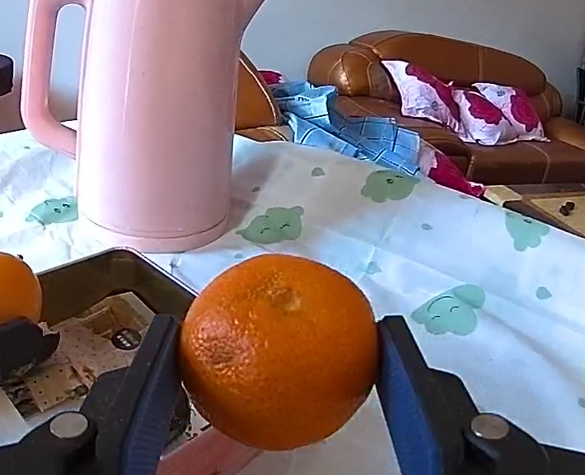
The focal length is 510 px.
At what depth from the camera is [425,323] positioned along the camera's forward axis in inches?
14.66

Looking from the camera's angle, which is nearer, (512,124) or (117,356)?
(117,356)

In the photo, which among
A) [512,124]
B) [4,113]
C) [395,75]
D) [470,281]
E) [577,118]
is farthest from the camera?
[577,118]

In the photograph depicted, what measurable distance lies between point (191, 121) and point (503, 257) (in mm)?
276

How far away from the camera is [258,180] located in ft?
1.609

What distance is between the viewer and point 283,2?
8.148ft

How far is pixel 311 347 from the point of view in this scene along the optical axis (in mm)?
101

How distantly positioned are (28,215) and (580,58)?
4610mm

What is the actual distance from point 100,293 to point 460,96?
8.476 ft

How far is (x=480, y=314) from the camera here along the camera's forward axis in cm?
37.4

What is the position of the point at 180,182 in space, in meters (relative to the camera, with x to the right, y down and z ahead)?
(-0.087, -0.042, 0.385)

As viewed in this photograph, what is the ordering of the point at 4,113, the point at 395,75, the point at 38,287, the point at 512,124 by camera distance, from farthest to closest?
the point at 512,124, the point at 395,75, the point at 4,113, the point at 38,287

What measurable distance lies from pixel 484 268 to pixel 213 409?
13.69 inches

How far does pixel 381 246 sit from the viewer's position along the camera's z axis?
427 millimetres

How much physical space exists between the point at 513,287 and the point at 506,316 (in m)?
0.028

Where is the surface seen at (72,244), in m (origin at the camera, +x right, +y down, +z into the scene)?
(-0.177, 0.008, 0.384)

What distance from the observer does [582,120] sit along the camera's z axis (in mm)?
3488

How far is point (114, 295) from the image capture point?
325mm

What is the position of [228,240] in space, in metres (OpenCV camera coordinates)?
(-0.055, 0.003, 0.434)

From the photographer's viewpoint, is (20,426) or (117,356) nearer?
(20,426)

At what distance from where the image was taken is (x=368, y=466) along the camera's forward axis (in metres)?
0.245

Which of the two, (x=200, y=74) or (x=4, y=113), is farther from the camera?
(x=4, y=113)

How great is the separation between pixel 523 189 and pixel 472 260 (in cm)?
202.2
